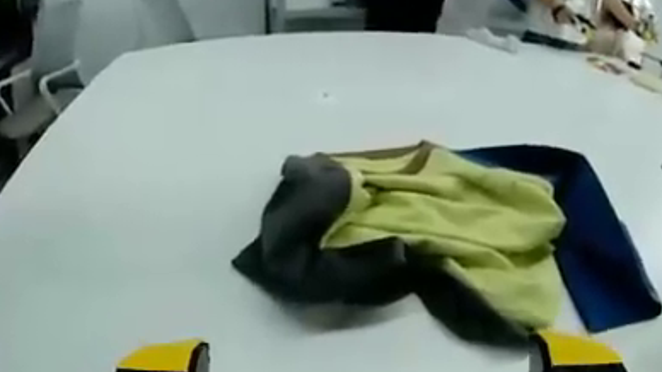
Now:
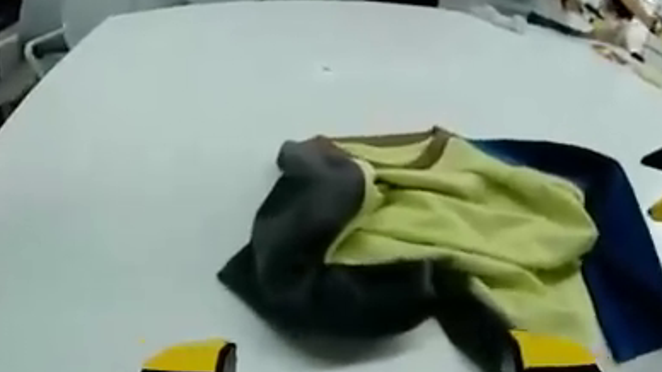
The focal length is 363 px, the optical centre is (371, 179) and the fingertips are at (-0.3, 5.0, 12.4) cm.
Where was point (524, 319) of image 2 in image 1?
[494, 293]
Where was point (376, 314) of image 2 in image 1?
[361, 287]
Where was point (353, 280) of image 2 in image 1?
[343, 261]
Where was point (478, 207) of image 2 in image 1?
[455, 203]
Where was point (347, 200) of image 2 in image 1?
[336, 197]
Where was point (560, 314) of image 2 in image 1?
[524, 286]
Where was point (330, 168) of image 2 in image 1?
[323, 173]
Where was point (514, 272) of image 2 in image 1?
[484, 252]
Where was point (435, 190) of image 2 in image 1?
[417, 190]
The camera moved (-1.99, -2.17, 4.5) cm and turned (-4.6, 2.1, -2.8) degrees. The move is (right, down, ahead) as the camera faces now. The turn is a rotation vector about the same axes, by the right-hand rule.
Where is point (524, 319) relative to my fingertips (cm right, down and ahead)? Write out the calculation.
In image 1: (494, 293)
Lens distortion: too large to triangulate
Estimated depth ≈ 18.9 cm
Right of the camera ≈ 9.0 cm
Down from the camera ≈ 8.3 cm
From the fingertips = (right, down, depth) − fingertips = (9.0, 8.3, 18.9) − (-0.3, 5.0, 12.4) = (9.3, 3.3, 6.5) cm
Between the fingers? no
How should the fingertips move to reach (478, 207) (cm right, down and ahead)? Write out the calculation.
In image 1: (455, 203)
Lens distortion: small
Corrected for the turn = (455, 203) rotated by (4.6, -2.1, 2.8) degrees = (440, 177)
Parallax in x = 440 − 478 = -38 px
Pixels from centre = 440 − 371 = 69 px
Depth = (focal length × move right − pixels from centre × move ahead) / parallax = (363 × (-1.99) − 69 × 4.5) / (-38) = (-722.37 − 310.5) / (-38) = -1032.87 / (-38) = 27.2 cm
Right of the camera ≈ 8.2 cm
Down from the camera ≈ 2.2 cm
From the fingertips = (right, down, depth) − fingertips = (8.2, 2.2, 27.2) − (-0.3, 5.0, 12.4) = (8.5, -2.8, 14.8) cm
Between the fingers? no
